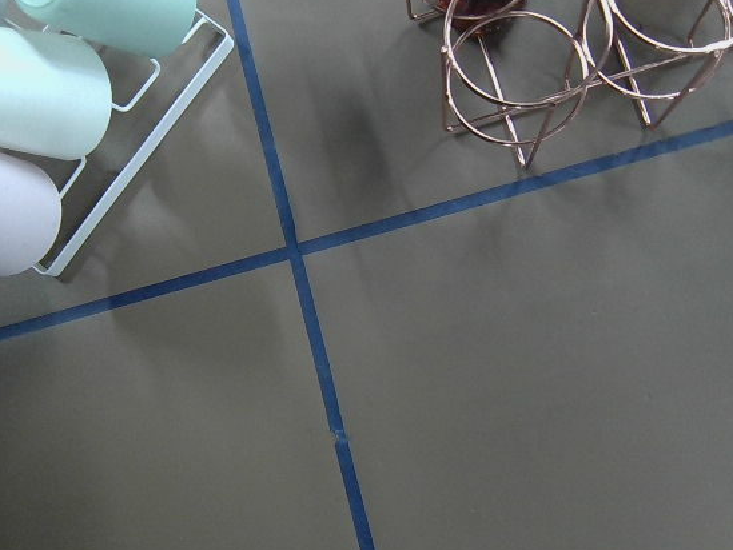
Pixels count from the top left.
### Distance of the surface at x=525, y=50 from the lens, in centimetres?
44.8 centimetres

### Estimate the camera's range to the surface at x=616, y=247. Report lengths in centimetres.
42.2 centimetres

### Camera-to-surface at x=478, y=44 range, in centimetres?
45.2 centimetres

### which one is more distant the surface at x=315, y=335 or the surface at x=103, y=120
The surface at x=315, y=335

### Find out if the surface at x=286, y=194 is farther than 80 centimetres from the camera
No

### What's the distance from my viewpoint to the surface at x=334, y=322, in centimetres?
44.1 centimetres

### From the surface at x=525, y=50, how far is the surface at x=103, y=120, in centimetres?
28.9 centimetres

